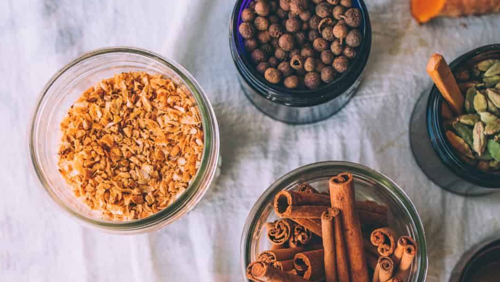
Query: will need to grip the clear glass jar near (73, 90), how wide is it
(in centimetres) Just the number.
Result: 8.7
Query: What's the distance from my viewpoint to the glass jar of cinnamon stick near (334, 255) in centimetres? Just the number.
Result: 36.5
